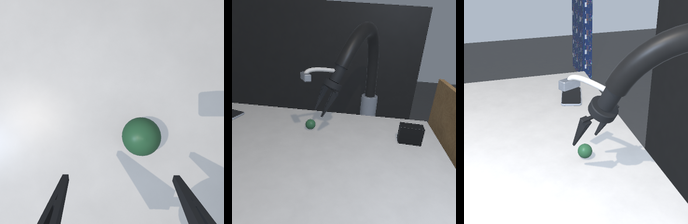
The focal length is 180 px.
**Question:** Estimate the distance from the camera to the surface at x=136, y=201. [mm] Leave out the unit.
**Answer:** 205

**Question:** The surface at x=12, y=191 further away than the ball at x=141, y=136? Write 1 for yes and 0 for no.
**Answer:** 1

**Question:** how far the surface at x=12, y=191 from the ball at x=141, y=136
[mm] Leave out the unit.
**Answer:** 168

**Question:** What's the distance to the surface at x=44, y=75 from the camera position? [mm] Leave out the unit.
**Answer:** 206

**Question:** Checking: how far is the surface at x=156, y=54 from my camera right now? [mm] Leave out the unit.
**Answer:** 206

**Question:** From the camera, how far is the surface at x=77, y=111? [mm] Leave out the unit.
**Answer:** 206

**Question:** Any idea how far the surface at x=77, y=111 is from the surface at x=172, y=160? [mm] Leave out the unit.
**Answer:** 123

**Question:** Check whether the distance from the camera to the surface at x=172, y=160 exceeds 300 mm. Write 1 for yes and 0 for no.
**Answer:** 0

